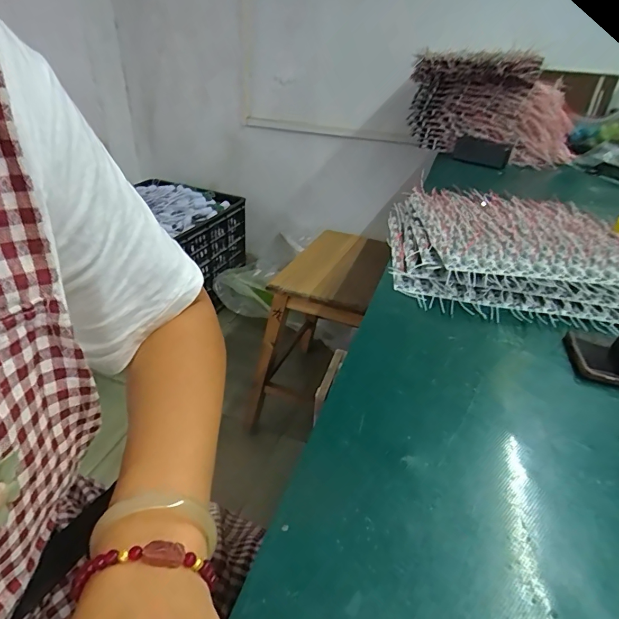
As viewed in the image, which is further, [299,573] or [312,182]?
[312,182]

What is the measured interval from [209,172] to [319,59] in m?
0.59

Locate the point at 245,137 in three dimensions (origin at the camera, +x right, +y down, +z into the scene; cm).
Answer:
(-23.8, -63.7, 155.5)

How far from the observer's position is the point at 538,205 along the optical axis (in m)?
0.68

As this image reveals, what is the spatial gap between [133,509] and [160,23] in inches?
66.06

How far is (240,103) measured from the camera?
59.39 inches

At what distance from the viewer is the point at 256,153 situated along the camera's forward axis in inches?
61.87

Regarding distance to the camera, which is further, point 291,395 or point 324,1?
point 324,1

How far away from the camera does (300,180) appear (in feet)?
5.19

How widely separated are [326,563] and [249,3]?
160.6cm

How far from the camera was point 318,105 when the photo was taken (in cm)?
137.7

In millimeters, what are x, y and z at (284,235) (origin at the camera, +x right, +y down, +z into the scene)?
(-96, -287, 1635)

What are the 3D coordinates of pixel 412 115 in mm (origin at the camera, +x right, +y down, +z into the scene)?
(277, -521, 1126)

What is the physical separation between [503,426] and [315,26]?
134.8cm

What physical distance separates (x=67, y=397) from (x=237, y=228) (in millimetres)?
1507

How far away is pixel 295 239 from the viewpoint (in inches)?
61.54

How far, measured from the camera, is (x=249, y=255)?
175.6cm

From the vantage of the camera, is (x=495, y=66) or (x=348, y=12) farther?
(x=348, y=12)

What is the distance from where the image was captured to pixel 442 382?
38.3 cm

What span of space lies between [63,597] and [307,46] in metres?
1.47

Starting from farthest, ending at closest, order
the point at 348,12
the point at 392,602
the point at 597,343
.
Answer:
the point at 348,12 → the point at 597,343 → the point at 392,602

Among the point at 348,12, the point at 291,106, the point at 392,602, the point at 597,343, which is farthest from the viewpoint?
the point at 291,106

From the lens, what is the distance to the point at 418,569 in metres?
0.25
